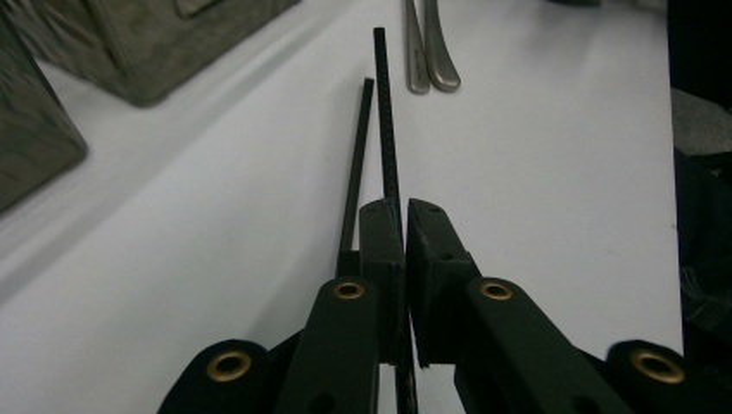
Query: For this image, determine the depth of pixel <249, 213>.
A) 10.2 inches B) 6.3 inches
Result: B)
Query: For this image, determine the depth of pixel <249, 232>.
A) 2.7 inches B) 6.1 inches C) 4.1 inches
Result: B)
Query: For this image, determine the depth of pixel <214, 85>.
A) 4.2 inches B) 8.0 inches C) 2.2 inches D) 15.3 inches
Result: B)
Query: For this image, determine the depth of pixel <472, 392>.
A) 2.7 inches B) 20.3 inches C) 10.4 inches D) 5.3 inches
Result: A)
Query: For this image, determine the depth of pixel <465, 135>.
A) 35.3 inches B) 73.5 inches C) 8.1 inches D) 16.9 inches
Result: C)
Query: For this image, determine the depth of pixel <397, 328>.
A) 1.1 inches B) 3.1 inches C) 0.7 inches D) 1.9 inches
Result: B)
